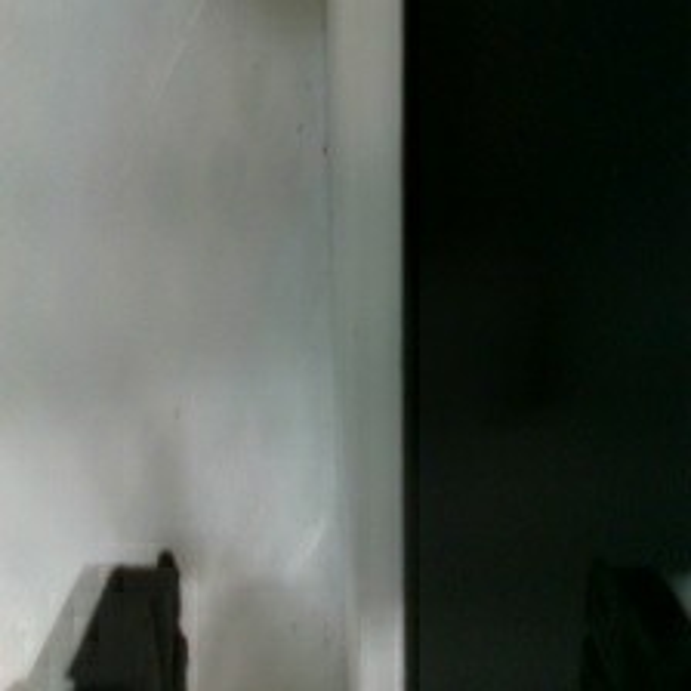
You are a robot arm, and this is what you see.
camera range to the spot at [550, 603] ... 10.9 cm.
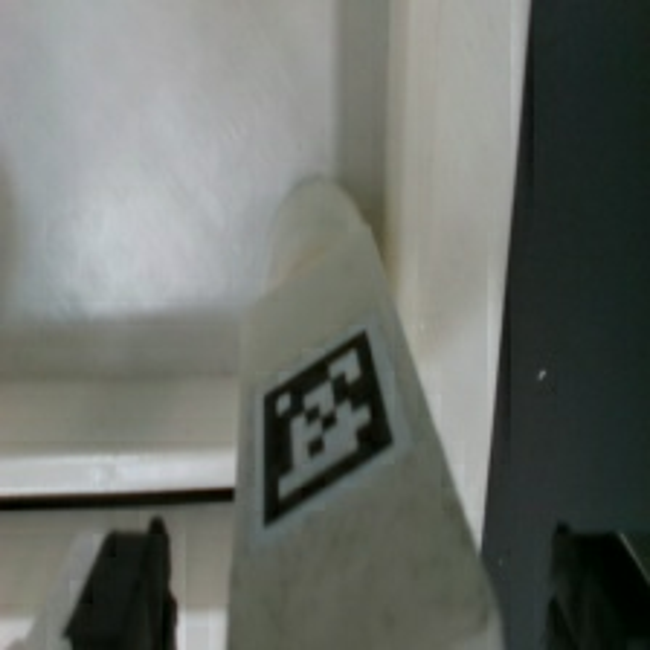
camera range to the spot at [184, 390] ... 14.4 cm.
